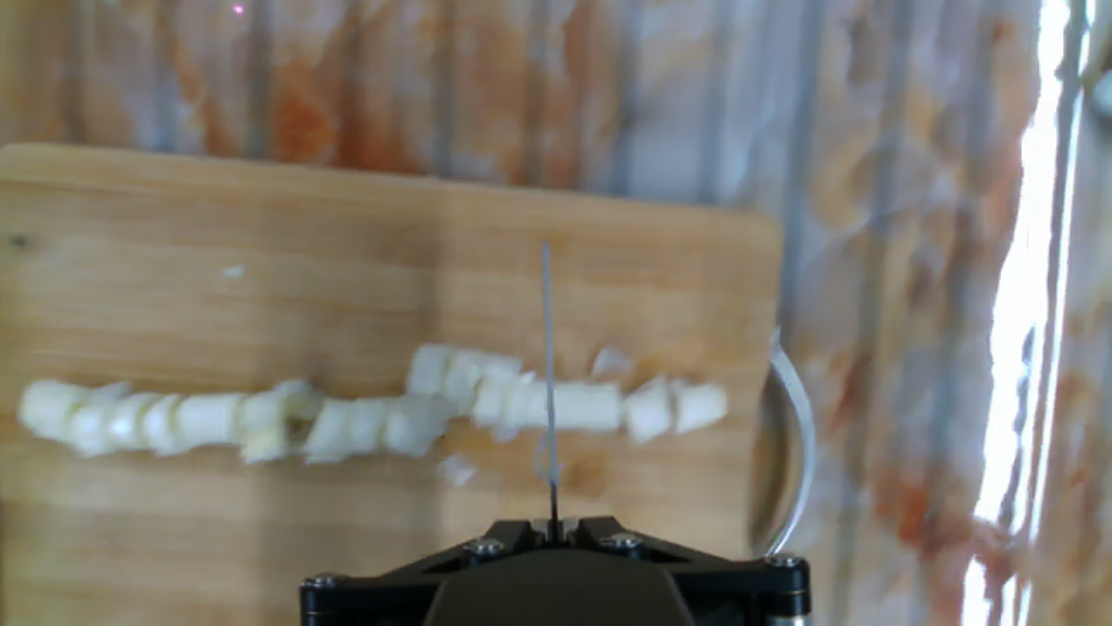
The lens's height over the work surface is 36.1cm.
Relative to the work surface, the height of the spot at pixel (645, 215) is 1.6cm.
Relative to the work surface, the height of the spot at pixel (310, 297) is 1.8cm.
